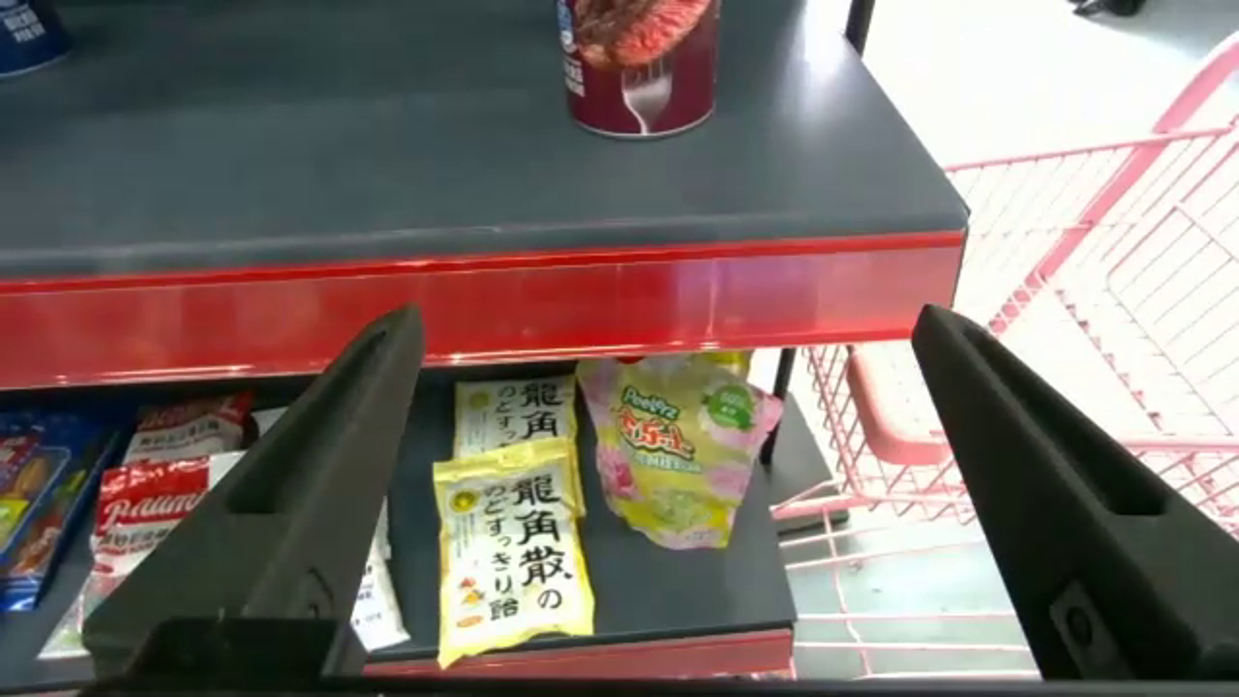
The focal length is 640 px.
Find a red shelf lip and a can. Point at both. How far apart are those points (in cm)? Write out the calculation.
Red shelf lip: at (105, 332), depth ≈ 22.0 cm
Can: at (639, 45), depth ≈ 23.7 cm
Gap across the image ≈ 21.5 cm
Depth gap = 23.7 - 22.0 = 1.7 cm
Straight-line distance = √(gap across the image² + depth gap²) = √(21.5² + 1.7²) = 21.6 cm
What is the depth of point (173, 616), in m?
0.064
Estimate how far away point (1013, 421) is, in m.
0.093
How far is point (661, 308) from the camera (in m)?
0.239
